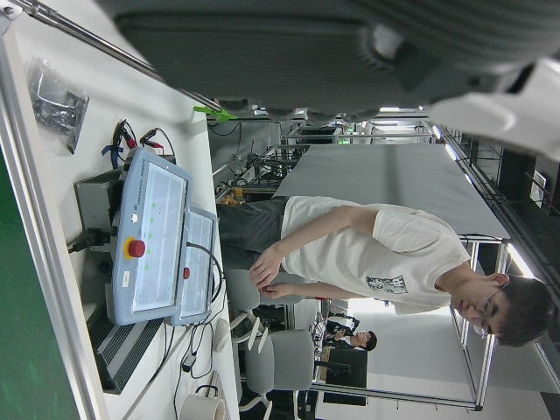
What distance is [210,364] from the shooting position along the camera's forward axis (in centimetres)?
123.0

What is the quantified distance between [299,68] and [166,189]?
74.7cm

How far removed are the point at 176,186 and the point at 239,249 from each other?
677 mm

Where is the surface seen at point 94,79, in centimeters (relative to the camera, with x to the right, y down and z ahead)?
(-33.1, -22.9, 71.7)

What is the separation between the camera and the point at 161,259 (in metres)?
0.774

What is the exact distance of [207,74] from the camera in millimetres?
93

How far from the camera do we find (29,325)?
0.845 ft

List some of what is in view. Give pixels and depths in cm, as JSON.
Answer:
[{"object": "control pendant", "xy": [153, 236], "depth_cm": 74.1}, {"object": "person", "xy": [367, 254], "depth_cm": 128.9}]

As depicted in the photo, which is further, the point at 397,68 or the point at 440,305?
the point at 440,305

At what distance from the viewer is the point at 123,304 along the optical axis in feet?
2.169

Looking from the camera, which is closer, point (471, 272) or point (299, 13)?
point (299, 13)

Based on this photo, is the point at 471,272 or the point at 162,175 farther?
the point at 471,272

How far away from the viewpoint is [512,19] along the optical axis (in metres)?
0.063

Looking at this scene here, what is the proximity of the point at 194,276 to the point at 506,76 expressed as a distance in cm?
95.0

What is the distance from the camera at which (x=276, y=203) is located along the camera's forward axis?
57.57 inches

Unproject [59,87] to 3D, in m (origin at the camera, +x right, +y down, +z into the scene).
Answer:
(-0.345, -0.187, 0.627)

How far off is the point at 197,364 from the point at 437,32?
1193mm

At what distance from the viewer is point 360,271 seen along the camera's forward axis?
4.286ft
